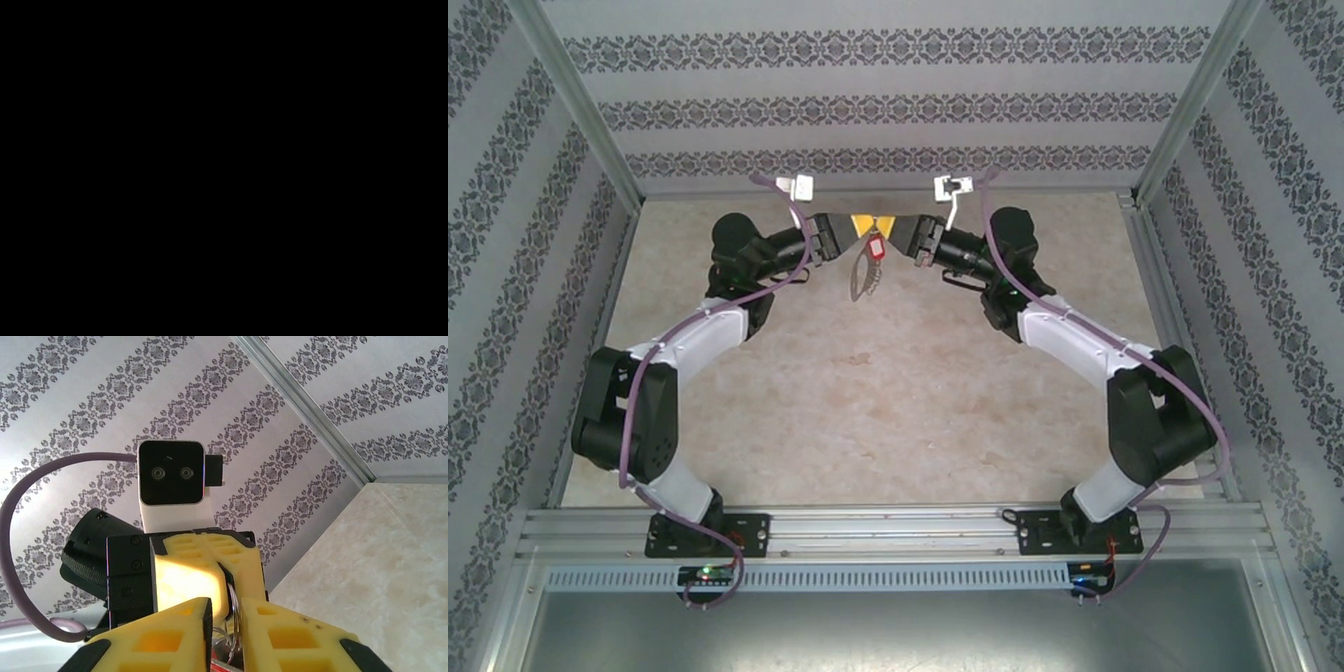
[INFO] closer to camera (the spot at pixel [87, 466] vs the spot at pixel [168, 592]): The spot at pixel [168, 592].
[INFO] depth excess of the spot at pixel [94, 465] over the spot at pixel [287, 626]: 572 mm.
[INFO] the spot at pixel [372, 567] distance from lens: 513 mm.
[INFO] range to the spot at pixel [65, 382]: 611 mm.
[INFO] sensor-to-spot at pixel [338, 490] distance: 775 mm.
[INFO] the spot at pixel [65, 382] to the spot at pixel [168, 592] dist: 674 mm.
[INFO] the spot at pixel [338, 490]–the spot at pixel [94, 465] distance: 644 mm.
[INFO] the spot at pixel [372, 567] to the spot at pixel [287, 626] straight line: 521 mm.
